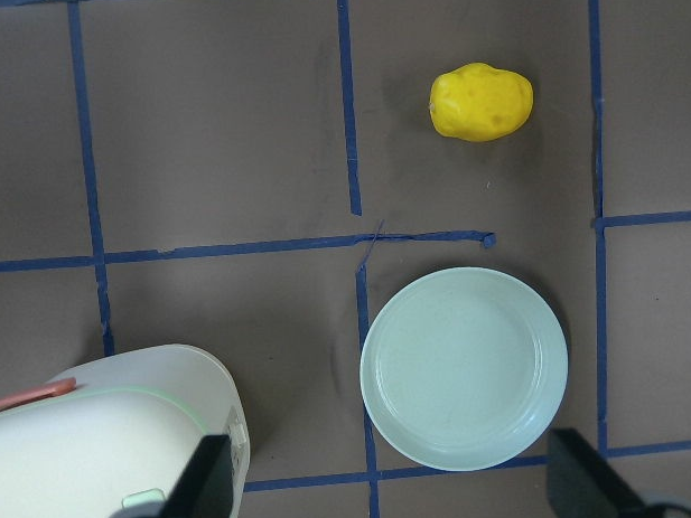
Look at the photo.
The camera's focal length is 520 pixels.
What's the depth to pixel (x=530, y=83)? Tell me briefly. The picture puts pixel (x=530, y=83) at a depth of 19.0 inches.
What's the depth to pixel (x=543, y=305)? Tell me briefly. The picture puts pixel (x=543, y=305) at a depth of 19.4 inches.
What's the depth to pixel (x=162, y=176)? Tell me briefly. The picture puts pixel (x=162, y=176) at a depth of 19.0 inches.
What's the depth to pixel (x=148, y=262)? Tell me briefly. The picture puts pixel (x=148, y=262) at a depth of 19.4 inches.
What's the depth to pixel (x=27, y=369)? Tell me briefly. The picture puts pixel (x=27, y=369) at a depth of 19.8 inches.
